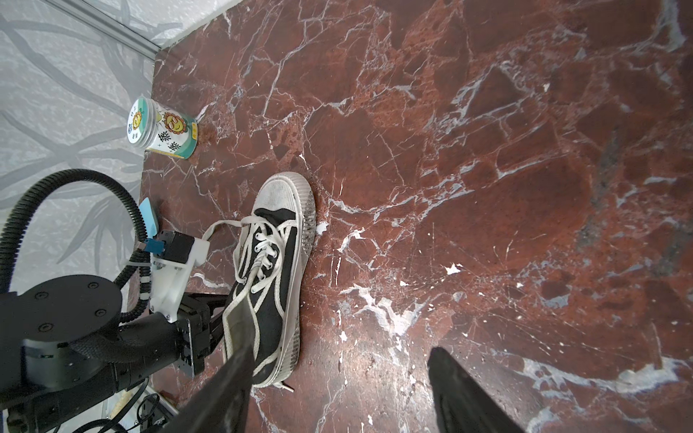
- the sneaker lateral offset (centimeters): left by 6.8
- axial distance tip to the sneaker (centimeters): 19.2
